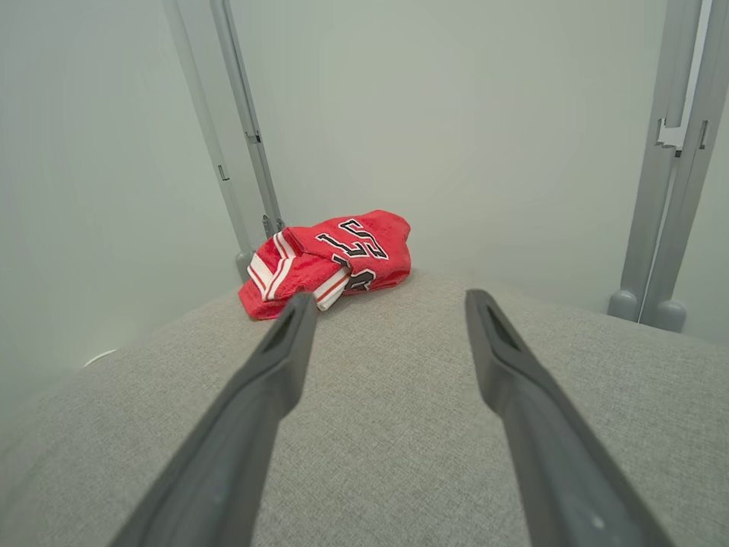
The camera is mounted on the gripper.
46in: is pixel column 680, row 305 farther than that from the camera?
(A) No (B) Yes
A

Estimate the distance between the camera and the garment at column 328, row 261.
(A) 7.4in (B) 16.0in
B

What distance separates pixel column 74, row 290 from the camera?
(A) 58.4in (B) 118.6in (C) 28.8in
C

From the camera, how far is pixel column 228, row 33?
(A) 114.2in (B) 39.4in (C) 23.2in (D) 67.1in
B

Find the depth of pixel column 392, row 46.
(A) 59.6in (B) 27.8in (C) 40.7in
B

